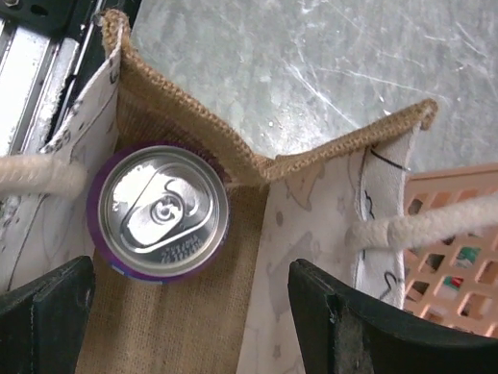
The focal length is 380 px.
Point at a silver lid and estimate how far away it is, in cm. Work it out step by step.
Position in the image: (162, 202)
Endpoints: (154, 275), (173, 147)
Apparent size = sqrt((173 - 154)^2 + (275 - 147)^2) = 129 px
Physical size: about 5.4 cm
Distance from the camera = focal length * physical size / apparent size = 380 * 5.4 / 129 = 15.9 cm
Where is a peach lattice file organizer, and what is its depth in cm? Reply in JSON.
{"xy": [455, 277], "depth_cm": 21.7}
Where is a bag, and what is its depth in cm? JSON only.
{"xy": [156, 370], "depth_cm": 26.6}
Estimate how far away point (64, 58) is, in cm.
25.8
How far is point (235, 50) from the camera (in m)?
0.28
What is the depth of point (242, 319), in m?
0.28
